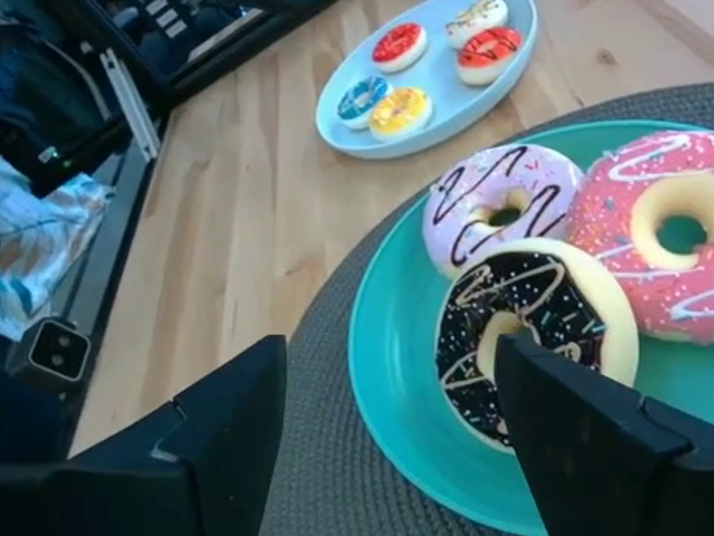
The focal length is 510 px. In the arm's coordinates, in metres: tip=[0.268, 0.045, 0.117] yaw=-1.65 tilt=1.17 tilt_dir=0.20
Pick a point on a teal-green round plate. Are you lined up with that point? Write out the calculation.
Teal-green round plate: at (401, 434)
Spot straight below the gripper: (567, 515)
Offset right in the picture ≈ -0.056 m
Offset up in the picture ≈ 0.038 m
Picture right, in the arm's axes = (cos(yaw), sin(yaw)) = (cos(-1.65), sin(-1.65)) = (-0.079, -0.997)
Picture up, in the arm's axes = (-sin(yaw), cos(yaw)) = (0.997, -0.079)
Move = offset right · picture right + offset up · picture up = -0.056 · (-0.079, -0.997) + 0.038 · (0.997, -0.079) = (0.042, 0.053) m
Target = tip + move = (0.268, 0.045) + (0.042, 0.053) = (0.310, 0.098) m
Distance to move = √(0.042² + 0.053²) = 0.068 m
Lined up (within 0.02 m)? 0.068 ≥ 0.02, so no
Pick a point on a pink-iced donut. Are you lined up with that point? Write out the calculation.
Pink-iced donut: at (691, 233)
Spot straight below the gripper: (567, 515)
Offset right in the picture ≈ 0.079 m
Offset up in the picture ≈ 0.087 m
Picture right, in the arm's axes = (cos(yaw), sin(yaw)) = (cos(-1.65), sin(-1.65)) = (-0.079, -0.997)
Picture up, in the arm's axes = (-sin(yaw), cos(yaw)) = (0.997, -0.079)
Move = offset right · picture right + offset up · picture up = 0.079 · (-0.079, -0.997) + 0.087 · (0.997, -0.079) = (0.080, -0.086) m
Target = tip + move = (0.268, 0.045) + (0.080, -0.086) = (0.348, -0.041) m
Distance to move = √(0.080² + (-0.086)²) = 0.117 m
Lined up (within 0.02 m)? 0.117 ≥ 0.02, so no
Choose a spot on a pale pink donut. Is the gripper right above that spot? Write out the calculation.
Pale pink donut: at (502, 195)
Spot straight below the gripper: (567, 515)
Offset right in the picture ≈ 0.015 m (measured in the arm's xy plane; from this camera angle, the point appears left of the landing spot)
Offset up in the picture ≈ 0.141 m
Picture right, in the arm's axes = (cos(yaw), sin(yaw)) = (cos(-1.65), sin(-1.65)) = (-0.079, -0.997)
Picture up, in the arm's axes = (-sin(yaw), cos(yaw)) = (0.997, -0.079)
Move = offset right · picture right + offset up · picture up = 0.015 · (-0.079, -0.997) + 0.141 · (0.997, -0.079) = (0.139, -0.026) m
Target = tip + move = (0.268, 0.045) + (0.139, -0.026) = (0.407, 0.019) m
Distance to move = √(0.139² + (-0.026)²) = 0.141 m
Lined up (within 0.02 m)? 0.141 ≥ 0.02, so no
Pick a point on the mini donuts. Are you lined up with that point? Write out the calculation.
Mini donuts: at (400, 44)
Spot straight below the gripper: (567, 515)
Offset right in the picture ≈ -0.030 m
Offset up in the picture ≈ 0.377 m
Picture right, in the arm's axes = (cos(yaw), sin(yaw)) = (cos(-1.65), sin(-1.65)) = (-0.079, -0.997)
Picture up, in the arm's axes = (-sin(yaw), cos(yaw)) = (0.997, -0.079)
Move = offset right · picture right + offset up · picture up = -0.030 · (-0.079, -0.997) + 0.377 · (0.997, -0.079) = (0.378, 0.000) m
Target = tip + move = (0.268, 0.045) + (0.378, 0.000) = (0.646, 0.045) m
Distance to move = √(0.378² + 0.000²) = 0.378 m
Lined up (within 0.02 m)? 0.378 ≥ 0.02, so no
